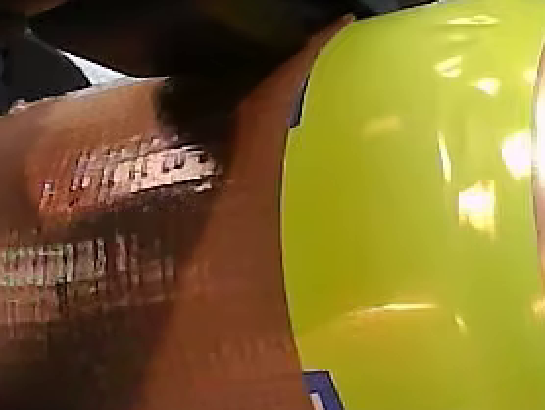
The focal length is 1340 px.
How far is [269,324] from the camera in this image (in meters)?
0.115

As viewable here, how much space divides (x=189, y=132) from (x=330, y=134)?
0.053 ft

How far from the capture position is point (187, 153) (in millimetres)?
123

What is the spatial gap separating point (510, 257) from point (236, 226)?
0.088 ft

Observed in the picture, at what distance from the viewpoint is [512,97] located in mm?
106

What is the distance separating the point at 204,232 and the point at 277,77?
0.016 meters

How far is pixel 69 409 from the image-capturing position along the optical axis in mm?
128

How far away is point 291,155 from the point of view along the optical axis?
11.6cm

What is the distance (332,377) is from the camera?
0.367 ft

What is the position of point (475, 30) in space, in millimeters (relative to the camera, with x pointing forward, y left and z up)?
(113, -18, 16)

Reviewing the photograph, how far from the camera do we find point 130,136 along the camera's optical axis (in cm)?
12.8

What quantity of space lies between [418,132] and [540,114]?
1.1cm

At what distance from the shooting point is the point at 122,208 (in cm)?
12.5

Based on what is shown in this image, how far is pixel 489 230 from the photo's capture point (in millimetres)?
103

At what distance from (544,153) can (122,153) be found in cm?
4.4

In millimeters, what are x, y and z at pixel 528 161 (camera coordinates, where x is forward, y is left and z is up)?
(103, -20, 4)

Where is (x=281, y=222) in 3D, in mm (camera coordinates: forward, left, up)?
(115, -1, -2)
